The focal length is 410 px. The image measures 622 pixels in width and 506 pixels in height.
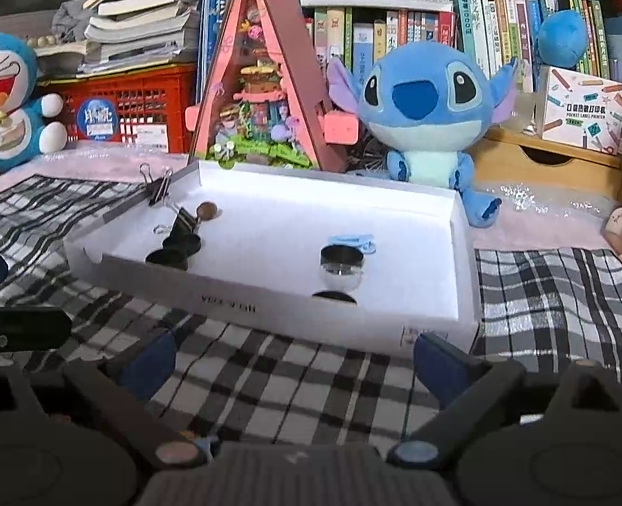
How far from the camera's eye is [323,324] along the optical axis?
0.776ft

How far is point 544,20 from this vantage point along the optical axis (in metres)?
0.402

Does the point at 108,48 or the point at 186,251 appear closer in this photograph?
the point at 186,251

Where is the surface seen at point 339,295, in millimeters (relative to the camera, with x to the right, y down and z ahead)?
(19, 29, 280)

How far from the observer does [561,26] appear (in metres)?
0.376

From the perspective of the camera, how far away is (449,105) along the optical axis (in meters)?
0.362

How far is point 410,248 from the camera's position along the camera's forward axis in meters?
0.351

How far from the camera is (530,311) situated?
0.853ft

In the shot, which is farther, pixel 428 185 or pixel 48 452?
pixel 428 185

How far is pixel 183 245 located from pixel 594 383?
0.312 m

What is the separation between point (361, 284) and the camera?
0.992 ft

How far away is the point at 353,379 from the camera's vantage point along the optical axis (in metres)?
0.219

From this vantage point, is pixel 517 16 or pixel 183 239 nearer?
pixel 183 239

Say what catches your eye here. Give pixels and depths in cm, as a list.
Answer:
- pale blue clip (350, 240): 34.2 cm
- small jar (340, 265): 31.1 cm

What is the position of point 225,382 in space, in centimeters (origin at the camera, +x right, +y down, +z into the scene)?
(-4.6, 7.1, 21.3)

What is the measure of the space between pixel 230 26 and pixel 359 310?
13.29 inches

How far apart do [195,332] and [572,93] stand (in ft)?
1.624

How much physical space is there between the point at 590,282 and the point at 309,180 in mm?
300
